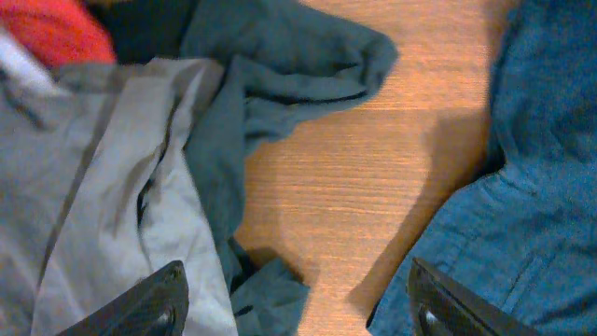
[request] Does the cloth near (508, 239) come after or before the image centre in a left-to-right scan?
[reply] after
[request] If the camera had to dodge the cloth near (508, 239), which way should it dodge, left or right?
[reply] left
